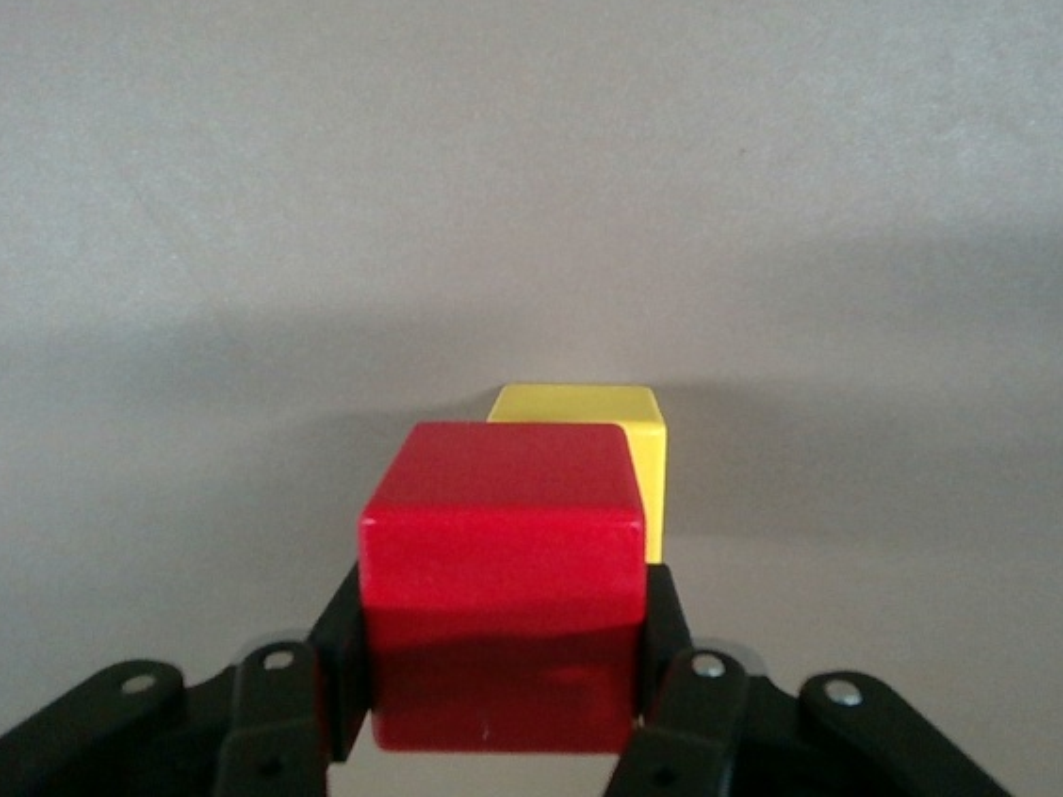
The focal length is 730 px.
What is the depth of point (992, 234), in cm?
23.5
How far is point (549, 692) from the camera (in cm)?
13.2
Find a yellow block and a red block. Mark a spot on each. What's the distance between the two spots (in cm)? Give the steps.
Yellow block: at (630, 406), depth ≈ 22.8 cm
Red block: at (500, 528), depth ≈ 12.7 cm
Offset in the image plane ≈ 3.5 cm
Depth offset = 22.8 − 12.7 = 10.1 cm
Straight-line distance = √(offset in the image plane² + depth offset²) = √(3.5² + 10.1²) = 10.7 cm
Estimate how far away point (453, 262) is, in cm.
24.7
